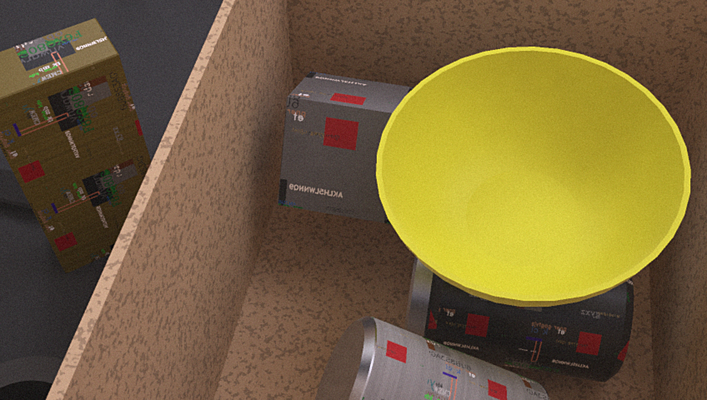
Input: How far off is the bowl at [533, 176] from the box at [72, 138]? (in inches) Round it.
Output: 11 inches
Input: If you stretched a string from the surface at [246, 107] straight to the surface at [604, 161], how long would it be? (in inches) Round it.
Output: 9 inches
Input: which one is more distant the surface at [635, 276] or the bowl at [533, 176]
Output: the surface at [635, 276]
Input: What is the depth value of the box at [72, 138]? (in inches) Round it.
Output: 20 inches
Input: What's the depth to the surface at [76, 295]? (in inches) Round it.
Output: 23 inches
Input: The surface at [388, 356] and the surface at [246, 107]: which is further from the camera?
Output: the surface at [246, 107]
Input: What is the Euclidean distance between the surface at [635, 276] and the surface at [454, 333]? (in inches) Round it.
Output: 7 inches
